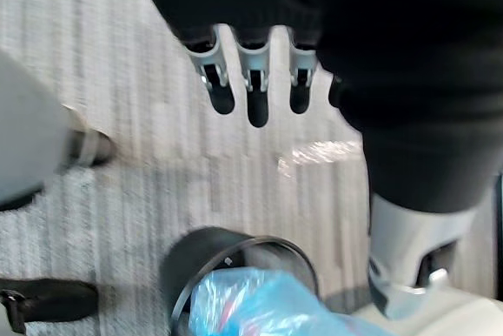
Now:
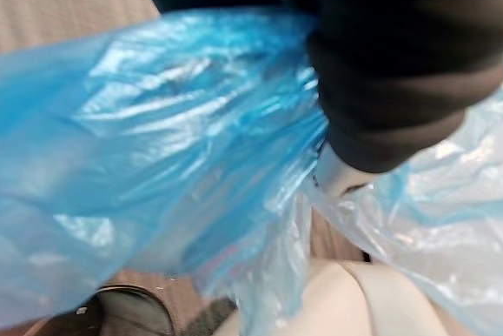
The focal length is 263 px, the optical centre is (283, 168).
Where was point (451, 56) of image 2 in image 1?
on the gripper
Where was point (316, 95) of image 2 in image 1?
out of view
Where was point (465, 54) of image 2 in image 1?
on the gripper
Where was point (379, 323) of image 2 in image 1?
out of view
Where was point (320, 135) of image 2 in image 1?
out of view
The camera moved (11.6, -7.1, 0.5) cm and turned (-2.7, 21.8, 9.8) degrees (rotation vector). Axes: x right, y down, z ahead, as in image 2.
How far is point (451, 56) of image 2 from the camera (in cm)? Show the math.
In image 1: it moves with the camera, so can't triangulate
Depth ≈ 4.3 cm
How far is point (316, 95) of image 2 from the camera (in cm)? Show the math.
In image 1: out of view, so can't triangulate
Depth ≈ 9.7 cm
